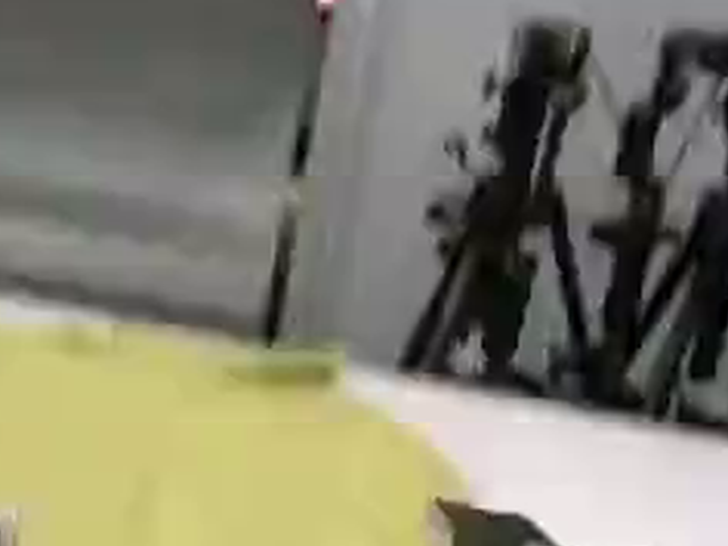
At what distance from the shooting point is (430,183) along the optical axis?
1648mm

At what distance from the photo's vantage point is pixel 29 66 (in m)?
1.187

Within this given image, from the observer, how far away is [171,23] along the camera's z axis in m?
1.173

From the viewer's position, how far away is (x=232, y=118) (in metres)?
1.196

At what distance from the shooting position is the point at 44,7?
117.9cm

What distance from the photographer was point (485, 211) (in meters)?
1.190

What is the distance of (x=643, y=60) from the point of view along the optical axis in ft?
5.294

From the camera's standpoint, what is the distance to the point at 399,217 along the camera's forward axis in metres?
1.663
